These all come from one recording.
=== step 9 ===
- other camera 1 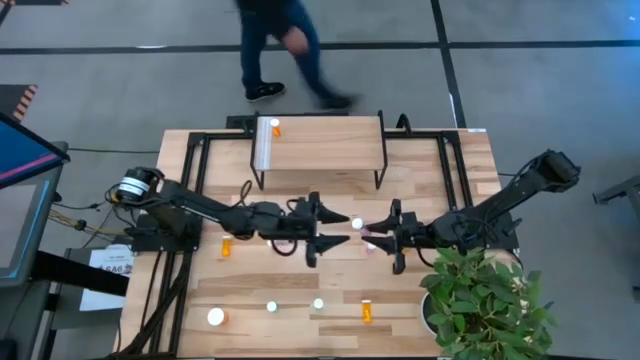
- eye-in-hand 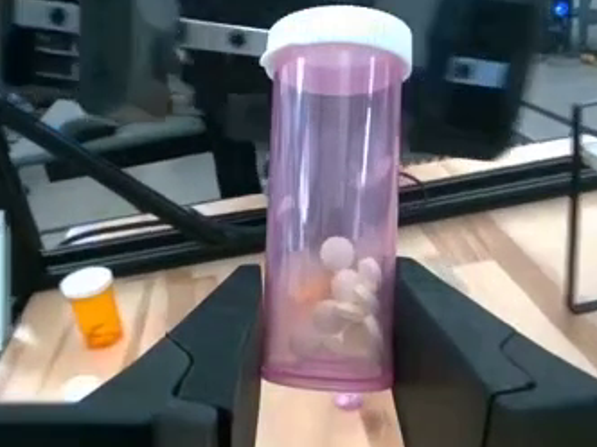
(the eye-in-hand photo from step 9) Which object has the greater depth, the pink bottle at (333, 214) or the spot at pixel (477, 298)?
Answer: spot at pixel (477, 298)
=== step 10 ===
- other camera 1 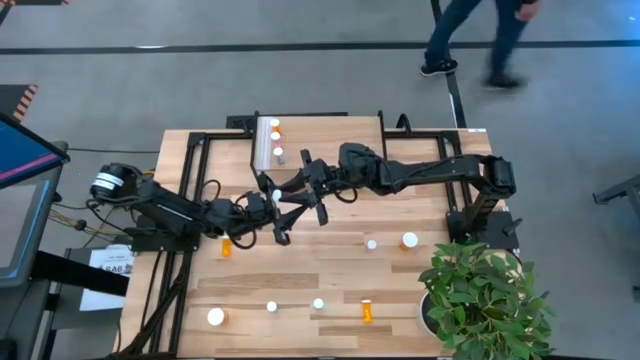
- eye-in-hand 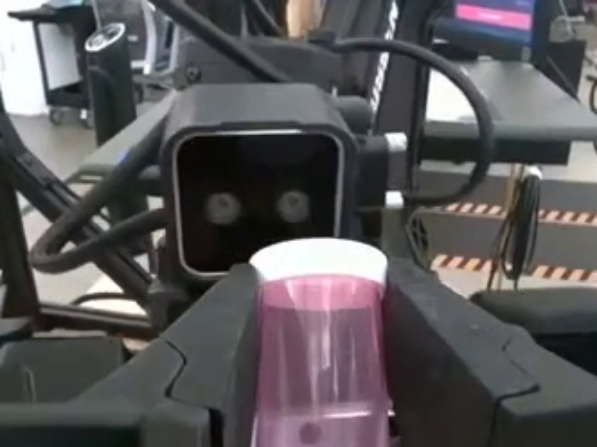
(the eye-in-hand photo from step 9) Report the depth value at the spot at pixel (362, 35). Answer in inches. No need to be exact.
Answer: 4
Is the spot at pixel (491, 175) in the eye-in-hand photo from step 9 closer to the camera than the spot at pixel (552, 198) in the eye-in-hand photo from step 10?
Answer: yes
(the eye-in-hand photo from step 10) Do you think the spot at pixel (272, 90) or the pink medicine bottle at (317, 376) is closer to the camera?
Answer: pink medicine bottle at (317, 376)
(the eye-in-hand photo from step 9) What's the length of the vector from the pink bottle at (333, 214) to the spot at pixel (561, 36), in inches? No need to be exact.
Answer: 202
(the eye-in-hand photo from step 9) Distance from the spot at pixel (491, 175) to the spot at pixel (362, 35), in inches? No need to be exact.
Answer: 27
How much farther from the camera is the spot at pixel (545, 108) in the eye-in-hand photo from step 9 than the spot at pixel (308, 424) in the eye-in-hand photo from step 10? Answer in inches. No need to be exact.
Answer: 134
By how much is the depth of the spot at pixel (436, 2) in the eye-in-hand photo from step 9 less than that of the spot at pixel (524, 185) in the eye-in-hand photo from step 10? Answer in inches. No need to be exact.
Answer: 41
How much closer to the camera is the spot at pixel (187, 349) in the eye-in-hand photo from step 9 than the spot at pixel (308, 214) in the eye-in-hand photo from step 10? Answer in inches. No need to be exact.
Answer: 4
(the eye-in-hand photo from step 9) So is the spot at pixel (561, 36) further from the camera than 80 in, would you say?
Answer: yes
